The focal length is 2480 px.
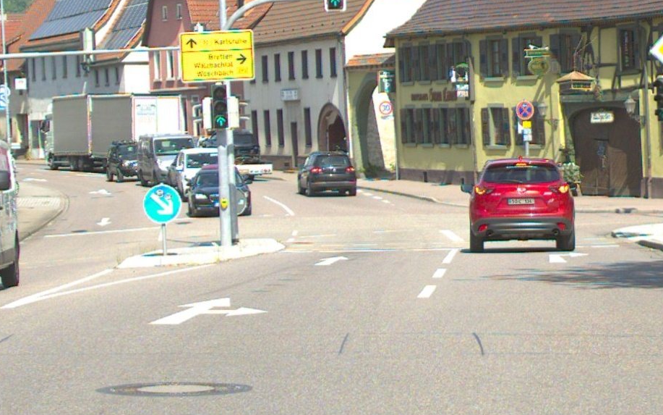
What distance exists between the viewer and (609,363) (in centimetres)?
1558

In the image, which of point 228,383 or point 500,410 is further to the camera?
point 228,383

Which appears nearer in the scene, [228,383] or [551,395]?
[551,395]

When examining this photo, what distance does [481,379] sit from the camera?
14523 mm

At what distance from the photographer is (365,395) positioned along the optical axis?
13592 millimetres

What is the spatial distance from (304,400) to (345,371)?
1.78 meters

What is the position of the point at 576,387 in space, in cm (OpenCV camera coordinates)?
(139, 101, 1405)

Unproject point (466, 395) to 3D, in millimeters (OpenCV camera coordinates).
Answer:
(738, 1018, 13539)

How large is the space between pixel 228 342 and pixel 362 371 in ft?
9.65

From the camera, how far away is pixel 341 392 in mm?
14096

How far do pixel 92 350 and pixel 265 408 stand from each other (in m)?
4.24

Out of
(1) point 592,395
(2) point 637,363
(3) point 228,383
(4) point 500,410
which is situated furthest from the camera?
(2) point 637,363

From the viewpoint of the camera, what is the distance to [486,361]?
16.1 m

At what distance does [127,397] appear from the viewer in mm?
13619

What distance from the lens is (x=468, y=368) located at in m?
15.5

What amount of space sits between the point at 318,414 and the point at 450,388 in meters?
1.51

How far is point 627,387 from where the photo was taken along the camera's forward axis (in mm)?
14119

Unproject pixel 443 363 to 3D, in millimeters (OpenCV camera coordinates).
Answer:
(711, 983, 15748)

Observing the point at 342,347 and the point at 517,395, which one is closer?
the point at 517,395

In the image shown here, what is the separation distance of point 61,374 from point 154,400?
1.68m

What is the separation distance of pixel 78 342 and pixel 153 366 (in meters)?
2.10

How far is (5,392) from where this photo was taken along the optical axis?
1434cm

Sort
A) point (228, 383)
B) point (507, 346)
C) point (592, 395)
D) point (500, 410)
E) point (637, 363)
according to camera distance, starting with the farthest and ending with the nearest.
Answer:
point (507, 346)
point (637, 363)
point (228, 383)
point (592, 395)
point (500, 410)
